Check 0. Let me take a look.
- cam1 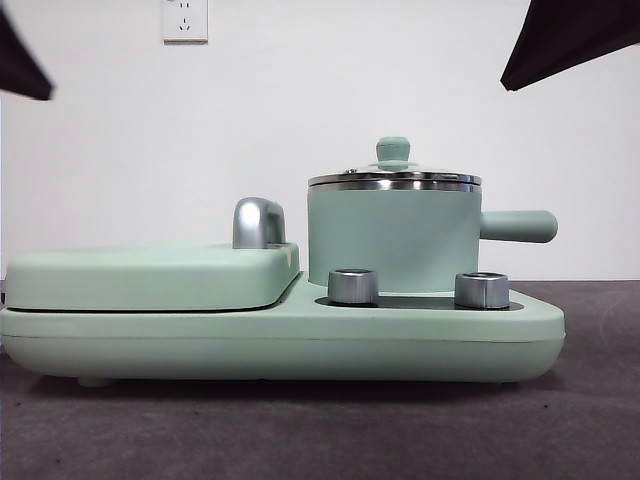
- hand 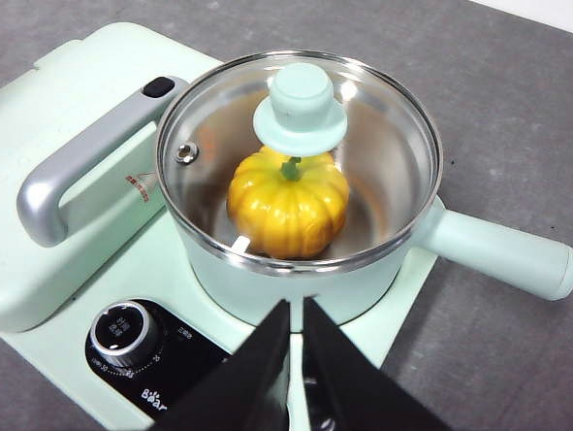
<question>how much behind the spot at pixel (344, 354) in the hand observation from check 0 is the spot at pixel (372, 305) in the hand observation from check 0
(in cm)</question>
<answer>19.1 cm</answer>
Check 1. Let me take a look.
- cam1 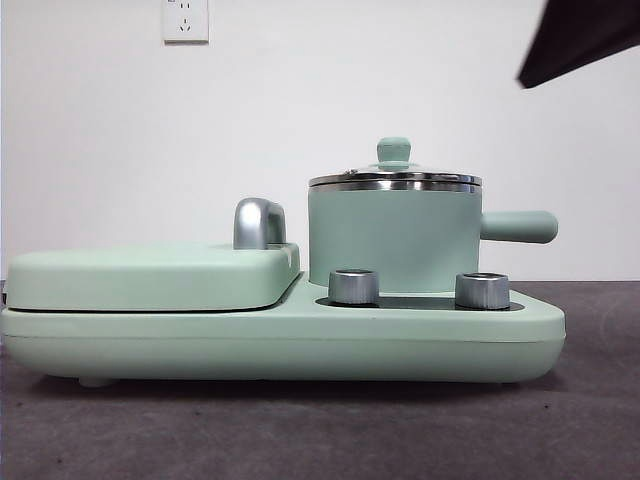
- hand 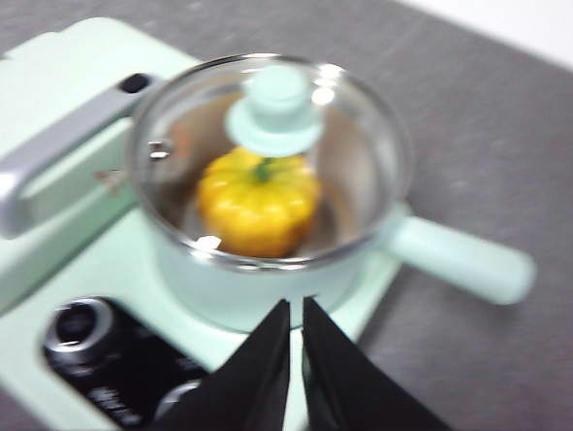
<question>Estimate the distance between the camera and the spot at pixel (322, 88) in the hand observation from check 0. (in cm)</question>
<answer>20.3 cm</answer>
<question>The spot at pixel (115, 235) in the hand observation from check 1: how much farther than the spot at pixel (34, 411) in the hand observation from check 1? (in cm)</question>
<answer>6.1 cm</answer>
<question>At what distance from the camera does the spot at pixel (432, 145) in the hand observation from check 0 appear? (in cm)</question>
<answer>24.0 cm</answer>
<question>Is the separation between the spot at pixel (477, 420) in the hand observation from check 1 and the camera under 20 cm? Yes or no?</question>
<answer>no</answer>
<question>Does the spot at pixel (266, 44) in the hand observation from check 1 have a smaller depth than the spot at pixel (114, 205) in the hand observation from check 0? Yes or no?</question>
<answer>no</answer>
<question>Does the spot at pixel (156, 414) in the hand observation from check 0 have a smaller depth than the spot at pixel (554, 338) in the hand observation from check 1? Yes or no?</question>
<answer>yes</answer>
